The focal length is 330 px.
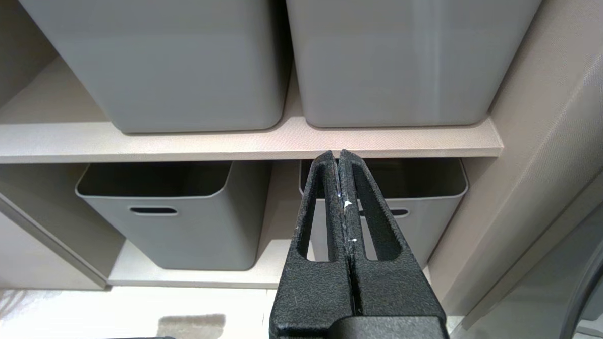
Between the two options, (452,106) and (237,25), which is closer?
(237,25)

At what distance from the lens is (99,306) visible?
736 millimetres

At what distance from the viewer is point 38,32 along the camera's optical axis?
574 mm

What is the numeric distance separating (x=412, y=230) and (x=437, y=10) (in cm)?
34.6

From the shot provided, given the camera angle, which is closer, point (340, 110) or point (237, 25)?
point (237, 25)

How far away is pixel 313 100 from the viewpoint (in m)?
0.381

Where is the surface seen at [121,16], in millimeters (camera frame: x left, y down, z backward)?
(168, -143, -312)

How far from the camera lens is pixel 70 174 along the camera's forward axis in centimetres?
63.6

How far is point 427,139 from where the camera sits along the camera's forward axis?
396mm

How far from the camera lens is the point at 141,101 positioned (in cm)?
39.5

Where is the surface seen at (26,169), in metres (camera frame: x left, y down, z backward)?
(0.448, 0.001, -0.548)

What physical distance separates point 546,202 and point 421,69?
0.660 feet

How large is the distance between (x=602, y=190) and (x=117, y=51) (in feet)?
1.586

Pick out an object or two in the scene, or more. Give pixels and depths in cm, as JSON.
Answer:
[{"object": "grey tubs", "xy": [153, 226], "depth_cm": 58.1}]

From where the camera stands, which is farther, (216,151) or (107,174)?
(107,174)

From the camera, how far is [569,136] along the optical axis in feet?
0.955

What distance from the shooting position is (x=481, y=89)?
1.157ft

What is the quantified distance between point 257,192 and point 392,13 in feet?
1.646
